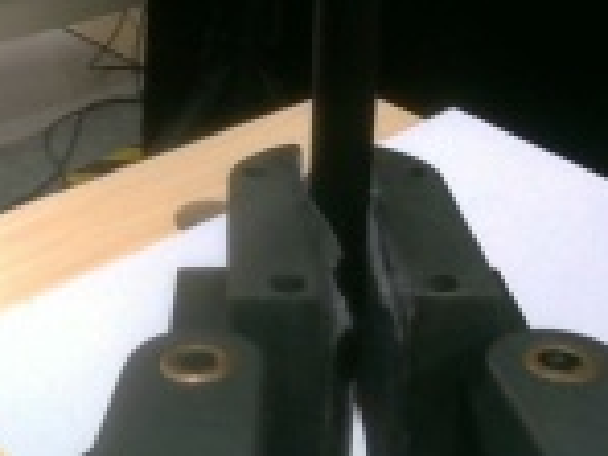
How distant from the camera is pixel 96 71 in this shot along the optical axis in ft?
6.890

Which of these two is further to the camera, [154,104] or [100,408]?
[154,104]

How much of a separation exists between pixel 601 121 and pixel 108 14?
112.1 centimetres

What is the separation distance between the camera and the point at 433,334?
78mm

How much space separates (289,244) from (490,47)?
4.200 ft

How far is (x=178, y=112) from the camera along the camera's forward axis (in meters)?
1.652

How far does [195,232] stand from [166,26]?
106.6cm

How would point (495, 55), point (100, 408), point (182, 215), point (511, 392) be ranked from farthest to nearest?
point (495, 55) → point (182, 215) → point (100, 408) → point (511, 392)

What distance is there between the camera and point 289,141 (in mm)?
677

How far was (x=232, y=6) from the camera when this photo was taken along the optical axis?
1.568m

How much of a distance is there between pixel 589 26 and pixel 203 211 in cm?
79.0

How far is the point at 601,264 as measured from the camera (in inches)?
22.03

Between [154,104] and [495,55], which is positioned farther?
[154,104]

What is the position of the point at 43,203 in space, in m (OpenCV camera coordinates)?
(-0.167, -0.016, 0.558)

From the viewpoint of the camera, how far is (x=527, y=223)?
586mm

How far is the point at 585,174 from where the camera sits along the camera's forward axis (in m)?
0.655

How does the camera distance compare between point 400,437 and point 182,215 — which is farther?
point 182,215

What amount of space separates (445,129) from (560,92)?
619mm

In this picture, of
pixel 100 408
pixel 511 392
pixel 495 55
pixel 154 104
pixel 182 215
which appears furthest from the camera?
pixel 154 104

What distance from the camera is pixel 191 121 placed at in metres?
1.671

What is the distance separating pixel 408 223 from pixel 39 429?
0.331 metres

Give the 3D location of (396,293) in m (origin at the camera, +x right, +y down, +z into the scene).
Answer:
(0.008, 0.006, 0.082)

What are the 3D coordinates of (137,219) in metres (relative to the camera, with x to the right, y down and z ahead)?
(-0.106, -0.006, 0.560)
